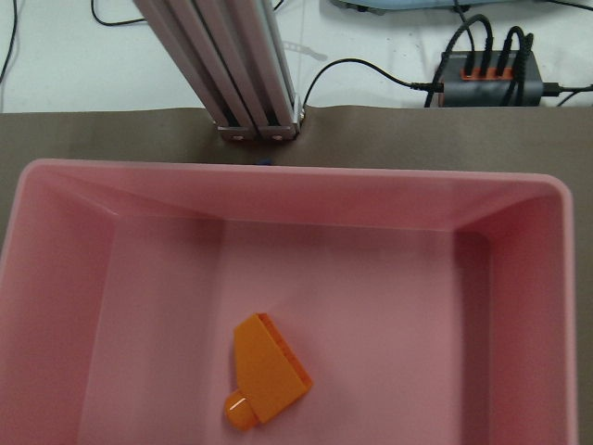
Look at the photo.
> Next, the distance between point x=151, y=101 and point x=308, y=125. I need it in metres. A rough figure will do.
approx. 0.25 metres
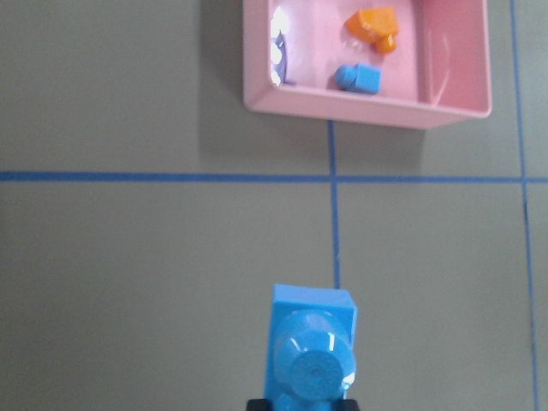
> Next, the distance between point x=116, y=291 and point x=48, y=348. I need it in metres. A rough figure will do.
approx. 0.08 metres
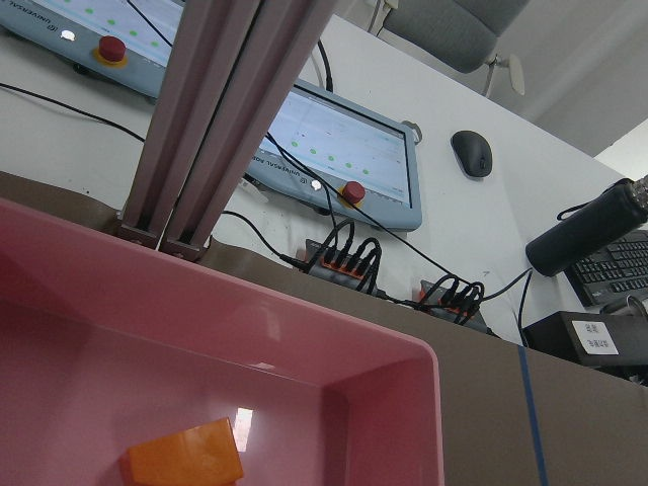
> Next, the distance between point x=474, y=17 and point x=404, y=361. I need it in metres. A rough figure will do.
approx. 1.75 metres
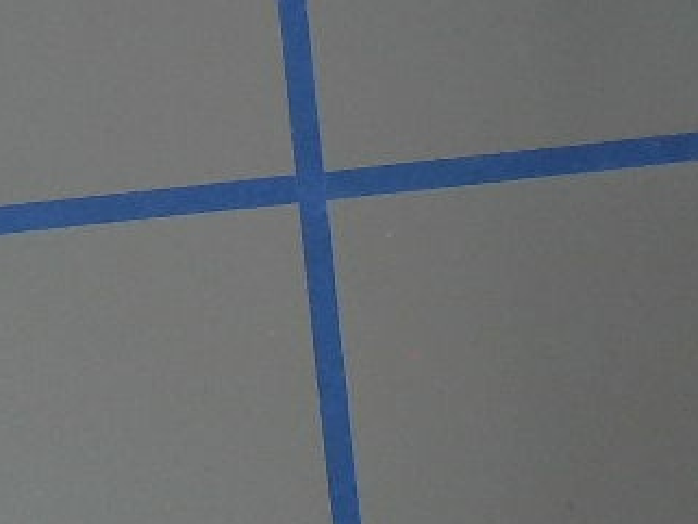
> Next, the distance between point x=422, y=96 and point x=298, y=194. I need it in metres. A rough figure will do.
approx. 0.06 metres
